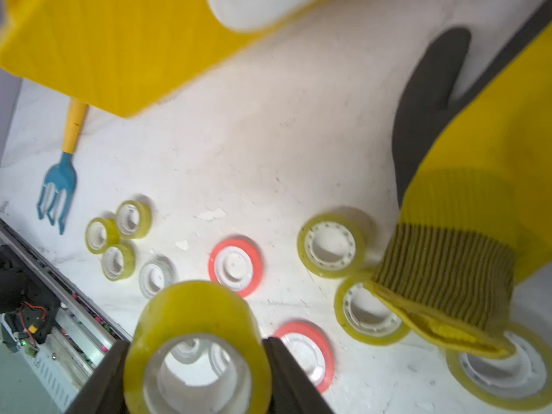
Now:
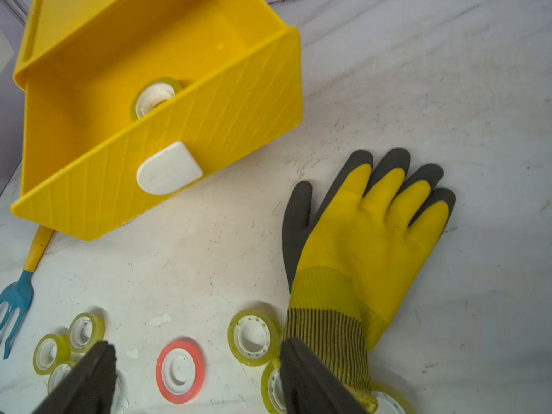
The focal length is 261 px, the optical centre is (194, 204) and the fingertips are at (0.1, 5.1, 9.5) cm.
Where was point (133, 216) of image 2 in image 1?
[190, 76]
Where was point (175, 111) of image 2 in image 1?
out of view
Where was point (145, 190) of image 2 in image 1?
[221, 20]
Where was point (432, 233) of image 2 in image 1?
out of view
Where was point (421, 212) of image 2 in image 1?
out of view
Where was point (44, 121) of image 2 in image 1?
out of view
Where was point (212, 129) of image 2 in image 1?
out of view
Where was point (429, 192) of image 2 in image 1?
out of view
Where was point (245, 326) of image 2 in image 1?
[319, 232]
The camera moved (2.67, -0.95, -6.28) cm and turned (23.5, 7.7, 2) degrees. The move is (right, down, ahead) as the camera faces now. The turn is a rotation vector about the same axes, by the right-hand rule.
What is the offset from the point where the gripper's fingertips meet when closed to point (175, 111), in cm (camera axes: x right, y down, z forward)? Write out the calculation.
Match in image 1: out of view, so can't triangulate
Depth by eye ≈ 13.6 cm
Right of the camera ≈ -1.0 cm
Down from the camera ≈ -4.5 cm
Offset = (right, down, depth) - fingertips = (-1.0, -4.5, 13.6) - (0.1, 5.1, 9.5) = (-1.1, -9.6, 4.1) cm
If I closed now, would that point be between the fingertips? no
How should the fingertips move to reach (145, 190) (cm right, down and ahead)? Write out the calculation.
Match in image 1: (221, 20)
Lens distortion: small, but non-square pixels can throw off triangulation
Depth by eye ≈ 16.4 cm
Right of the camera = (x - centre x) × depth / focal length = (145 - 194) × 16.4 / 261 = -3.1 cm
Down from the camera = (y - centre y) × depth / focal length = (190 - 204) × 16.4 / 261 = -0.9 cm
Offset = (right, down, depth) - fingertips = (-3.1, -0.9, 16.4) - (0.1, 5.1, 9.5) = (-3.2, -6.0, 6.9) cm
If I closed now, would that point be between the fingertips? no
